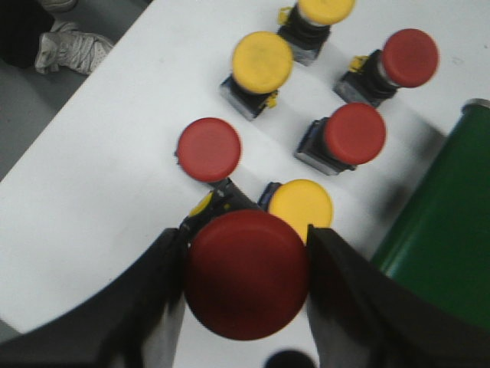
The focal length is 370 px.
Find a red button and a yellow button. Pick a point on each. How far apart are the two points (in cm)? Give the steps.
Red button: at (208, 153), depth ~ 21.8 cm
Yellow button: at (262, 55), depth ~ 22.8 cm
Difference in the image plane ~ 6.8 cm
Depth difference = 22.8 - 21.8 = 1.0 cm
Distance = sqrt(difference in the image plane**2 + depth difference**2) = sqrt(6.8**2 + 1.0**2) = 6.9 cm
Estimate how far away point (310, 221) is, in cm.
22.0
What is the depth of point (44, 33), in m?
0.852
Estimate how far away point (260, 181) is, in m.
0.296
